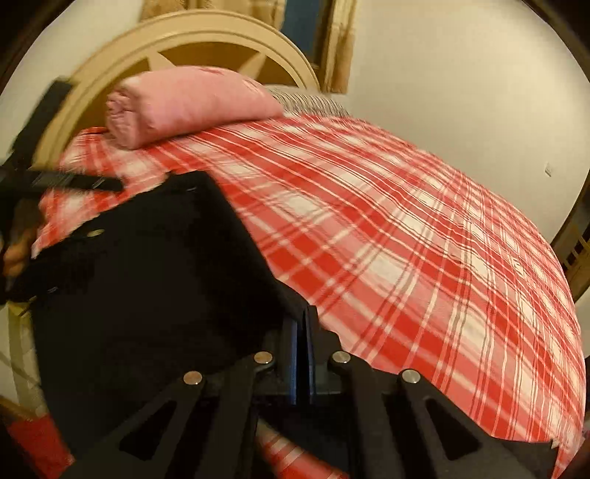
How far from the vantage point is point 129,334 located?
0.478 feet

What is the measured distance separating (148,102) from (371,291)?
1.914 ft

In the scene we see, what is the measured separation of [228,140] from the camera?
51.0cm

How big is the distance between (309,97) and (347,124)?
0.757 ft

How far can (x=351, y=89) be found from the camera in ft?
4.55

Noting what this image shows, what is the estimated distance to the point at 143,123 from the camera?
37.5cm

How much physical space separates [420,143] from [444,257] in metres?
1.54

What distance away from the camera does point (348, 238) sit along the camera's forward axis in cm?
31.9

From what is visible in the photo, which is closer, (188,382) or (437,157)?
(188,382)

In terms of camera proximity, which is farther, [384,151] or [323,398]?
[384,151]

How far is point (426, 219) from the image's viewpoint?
0.42 meters

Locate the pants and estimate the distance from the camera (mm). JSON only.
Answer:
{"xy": [155, 280], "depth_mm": 188}

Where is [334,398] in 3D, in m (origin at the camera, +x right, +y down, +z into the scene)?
(0.013, 0.049, 0.065)

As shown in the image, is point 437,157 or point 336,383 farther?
point 437,157

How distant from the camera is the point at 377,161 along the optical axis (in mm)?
588

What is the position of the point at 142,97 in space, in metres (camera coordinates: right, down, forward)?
(-0.357, -0.362, 0.339)

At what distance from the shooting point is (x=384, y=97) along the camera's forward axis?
4.345 ft

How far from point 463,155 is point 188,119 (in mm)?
1835

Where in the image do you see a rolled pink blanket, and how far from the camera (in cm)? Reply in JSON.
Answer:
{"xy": [184, 103], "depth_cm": 40.7}
